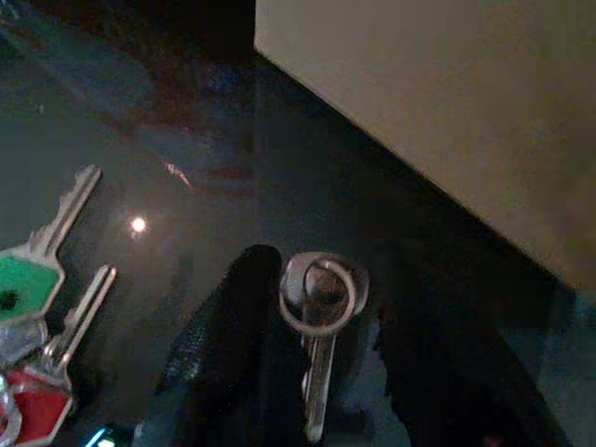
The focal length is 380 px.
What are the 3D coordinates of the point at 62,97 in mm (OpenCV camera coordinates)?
(-83, -44, 132)

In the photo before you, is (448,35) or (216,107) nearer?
(448,35)

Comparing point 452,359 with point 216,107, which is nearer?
point 452,359

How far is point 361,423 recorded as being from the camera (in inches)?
4.52

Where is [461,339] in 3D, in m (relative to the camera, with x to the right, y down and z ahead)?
(0.029, 0.021, 0.066)

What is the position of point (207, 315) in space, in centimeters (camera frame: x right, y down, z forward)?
(-1.7, 1.8, 7.0)

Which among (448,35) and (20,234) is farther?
(20,234)

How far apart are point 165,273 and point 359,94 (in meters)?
0.088

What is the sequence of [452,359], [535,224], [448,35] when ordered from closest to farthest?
[452,359]
[448,35]
[535,224]

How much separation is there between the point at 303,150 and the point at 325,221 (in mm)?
28

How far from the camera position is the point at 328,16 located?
0.354ft

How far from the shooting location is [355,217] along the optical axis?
135 mm

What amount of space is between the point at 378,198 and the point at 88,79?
0.114 m

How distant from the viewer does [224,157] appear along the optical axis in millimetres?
135

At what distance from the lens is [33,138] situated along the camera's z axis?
0.417 feet

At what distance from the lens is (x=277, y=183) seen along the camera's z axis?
13.5 cm

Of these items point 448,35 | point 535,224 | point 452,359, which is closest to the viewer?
point 452,359

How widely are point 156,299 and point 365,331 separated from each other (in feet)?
0.224

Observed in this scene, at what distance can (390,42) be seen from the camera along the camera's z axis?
0.100 m

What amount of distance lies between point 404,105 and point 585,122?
48mm

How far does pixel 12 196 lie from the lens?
0.121 meters

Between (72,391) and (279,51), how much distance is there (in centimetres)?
12.9

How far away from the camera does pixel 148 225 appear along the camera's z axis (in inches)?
5.02
